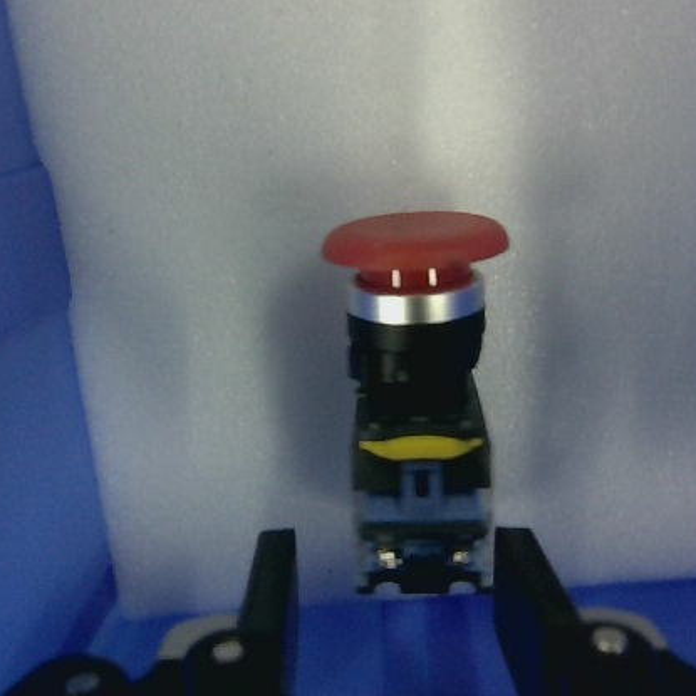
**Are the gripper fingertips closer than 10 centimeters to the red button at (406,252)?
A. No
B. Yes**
B

